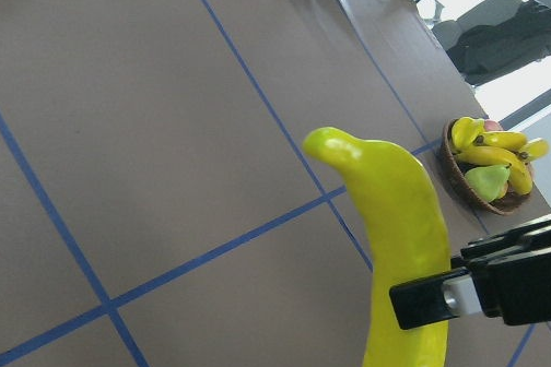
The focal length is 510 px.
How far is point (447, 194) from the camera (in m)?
0.988
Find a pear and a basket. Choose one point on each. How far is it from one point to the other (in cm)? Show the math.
Pear: at (488, 180), depth ≈ 98.5 cm
Basket: at (510, 202), depth ≈ 106.7 cm
Difference in the image plane ≈ 9.3 cm
Depth difference = 106.7 - 98.5 = 8.2 cm
Straight-line distance = sqrt(difference in the image plane^2 + depth difference^2) = sqrt(9.3^2 + 8.2^2) = 12.4 cm
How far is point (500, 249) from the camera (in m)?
0.273
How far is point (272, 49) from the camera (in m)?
0.843
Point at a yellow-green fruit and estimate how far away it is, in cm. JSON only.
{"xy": [388, 184], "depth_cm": 25.2}
